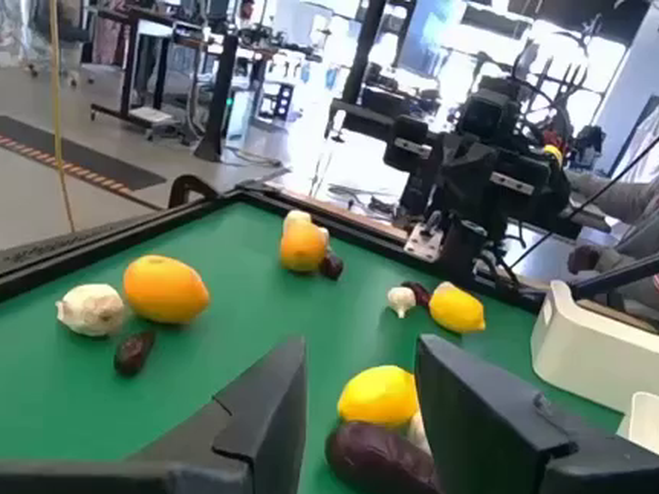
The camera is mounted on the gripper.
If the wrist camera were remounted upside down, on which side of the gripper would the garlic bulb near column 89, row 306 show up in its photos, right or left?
right

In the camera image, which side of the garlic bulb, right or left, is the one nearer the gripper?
right

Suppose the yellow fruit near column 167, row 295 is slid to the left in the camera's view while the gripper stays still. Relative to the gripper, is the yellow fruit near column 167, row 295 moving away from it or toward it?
away from it

